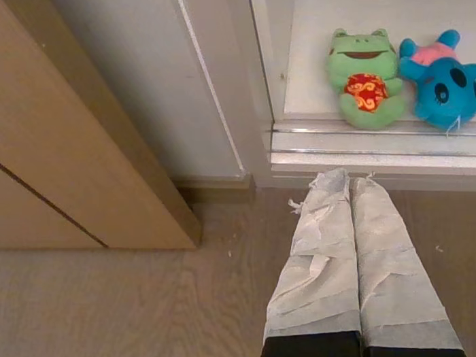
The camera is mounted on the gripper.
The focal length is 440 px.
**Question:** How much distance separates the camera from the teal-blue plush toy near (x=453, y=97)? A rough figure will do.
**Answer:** 69 cm.

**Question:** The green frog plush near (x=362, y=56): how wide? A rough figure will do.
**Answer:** 11 cm.

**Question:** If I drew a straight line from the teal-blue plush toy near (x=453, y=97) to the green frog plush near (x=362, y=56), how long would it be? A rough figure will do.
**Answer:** 16 cm.

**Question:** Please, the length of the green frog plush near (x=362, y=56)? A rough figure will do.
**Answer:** 16 cm.

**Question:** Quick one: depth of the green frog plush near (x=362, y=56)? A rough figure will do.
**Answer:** 74 cm.

